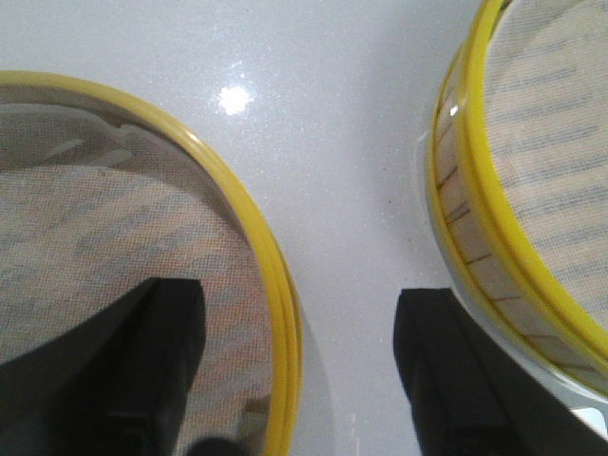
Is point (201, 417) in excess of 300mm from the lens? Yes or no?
No.
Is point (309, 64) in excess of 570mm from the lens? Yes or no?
No.
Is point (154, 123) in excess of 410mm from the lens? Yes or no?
No.
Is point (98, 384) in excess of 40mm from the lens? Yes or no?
Yes.
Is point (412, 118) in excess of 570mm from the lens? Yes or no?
No.
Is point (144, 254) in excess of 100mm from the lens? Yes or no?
Yes.
